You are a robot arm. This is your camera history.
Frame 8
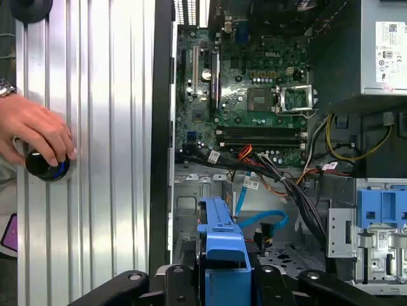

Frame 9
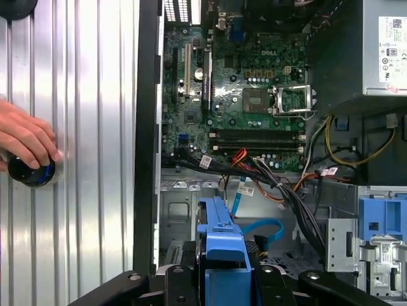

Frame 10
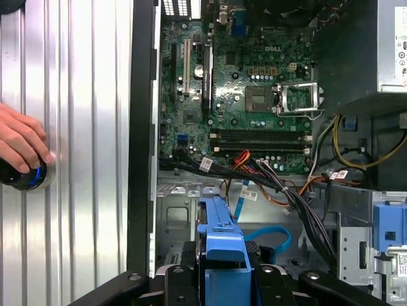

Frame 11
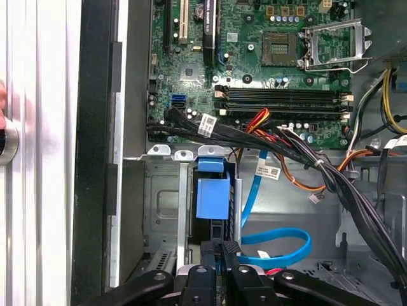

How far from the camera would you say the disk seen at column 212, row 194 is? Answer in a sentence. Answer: The depth is 165mm.
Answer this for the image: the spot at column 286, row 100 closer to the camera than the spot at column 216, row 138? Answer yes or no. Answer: no
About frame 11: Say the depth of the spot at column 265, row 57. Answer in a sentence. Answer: It's roughly 304mm from the lens.
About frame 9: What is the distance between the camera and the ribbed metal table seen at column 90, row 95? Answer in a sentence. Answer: I'd estimate 442mm.
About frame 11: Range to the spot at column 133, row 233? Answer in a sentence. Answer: The spot at column 133, row 233 sits about 264mm away.
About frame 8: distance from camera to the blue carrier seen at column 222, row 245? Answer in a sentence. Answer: I'd estimate 112mm.
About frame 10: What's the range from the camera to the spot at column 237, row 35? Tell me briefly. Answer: 408mm.
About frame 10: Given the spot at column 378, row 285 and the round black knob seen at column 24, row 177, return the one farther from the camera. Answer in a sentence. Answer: The farther one is the round black knob seen at column 24, row 177.
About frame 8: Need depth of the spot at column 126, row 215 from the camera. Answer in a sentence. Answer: The camera is 464mm from the spot at column 126, row 215.
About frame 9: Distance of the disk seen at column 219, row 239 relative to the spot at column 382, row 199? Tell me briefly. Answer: Roughly 251mm in a straight line.
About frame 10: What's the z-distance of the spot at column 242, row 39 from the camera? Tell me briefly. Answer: Roughly 408mm.
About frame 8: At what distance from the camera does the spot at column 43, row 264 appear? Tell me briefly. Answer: Maybe 459mm.
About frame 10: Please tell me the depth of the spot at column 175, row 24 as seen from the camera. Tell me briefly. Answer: Somewhere near 407mm.
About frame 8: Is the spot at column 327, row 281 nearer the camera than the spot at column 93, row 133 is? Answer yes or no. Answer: yes
